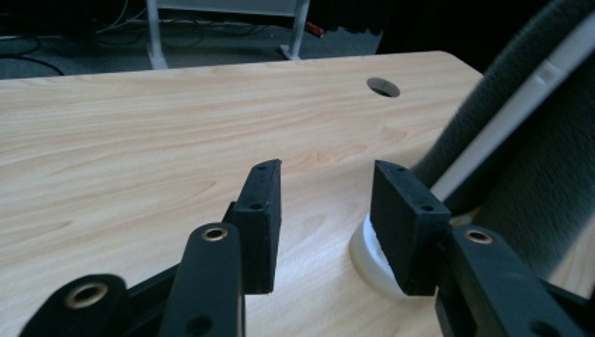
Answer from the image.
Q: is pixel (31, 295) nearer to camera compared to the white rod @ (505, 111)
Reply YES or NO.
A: NO
